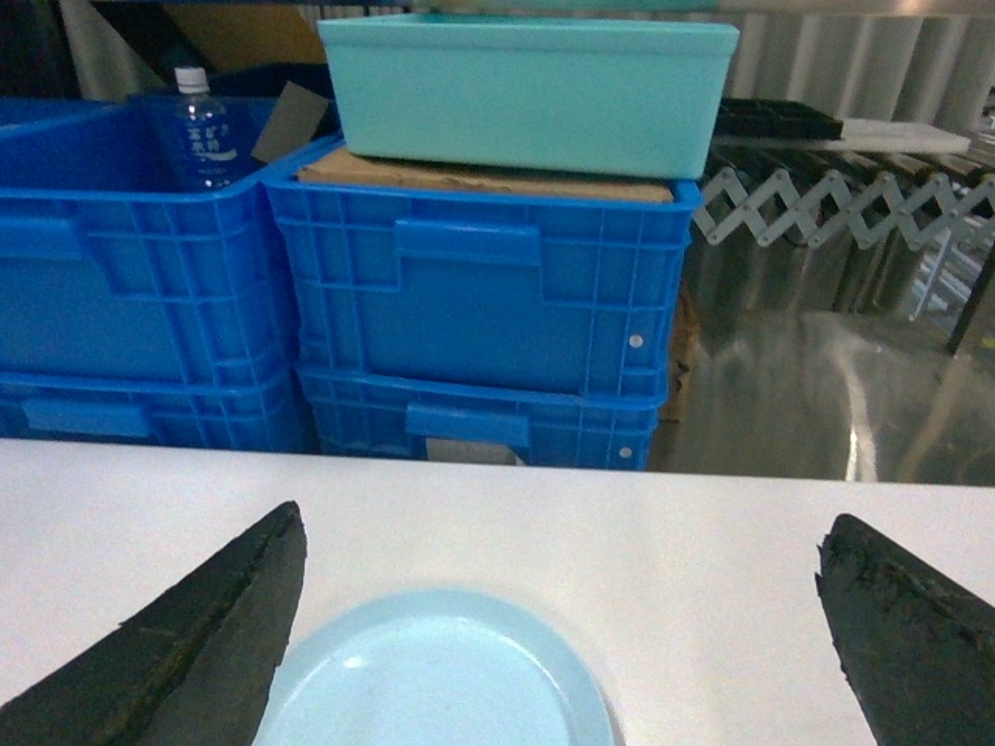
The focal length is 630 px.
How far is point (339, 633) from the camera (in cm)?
35.8
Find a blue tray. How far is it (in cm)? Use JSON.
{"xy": [437, 676], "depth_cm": 34.5}
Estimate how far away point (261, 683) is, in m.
0.086
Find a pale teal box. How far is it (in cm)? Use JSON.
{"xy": [529, 92], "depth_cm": 46.5}
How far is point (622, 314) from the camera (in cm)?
46.7
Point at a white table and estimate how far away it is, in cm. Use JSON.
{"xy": [684, 544], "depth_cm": 43.7}
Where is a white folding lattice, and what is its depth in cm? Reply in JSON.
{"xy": [840, 210], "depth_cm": 128.6}
